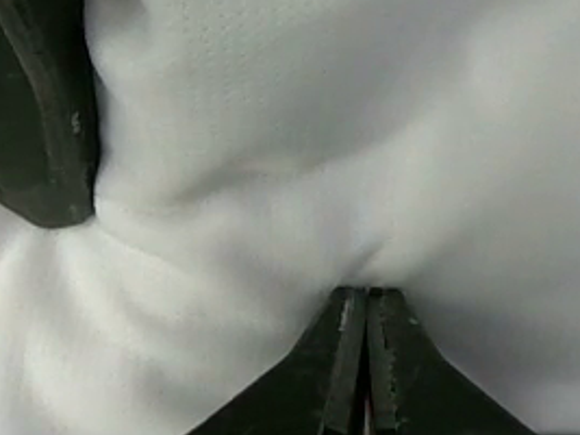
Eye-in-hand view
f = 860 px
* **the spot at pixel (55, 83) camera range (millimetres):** 111
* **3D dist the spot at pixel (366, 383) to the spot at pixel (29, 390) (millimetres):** 76
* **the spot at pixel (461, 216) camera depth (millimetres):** 141
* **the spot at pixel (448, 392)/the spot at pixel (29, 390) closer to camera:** spot at pixel (448, 392)
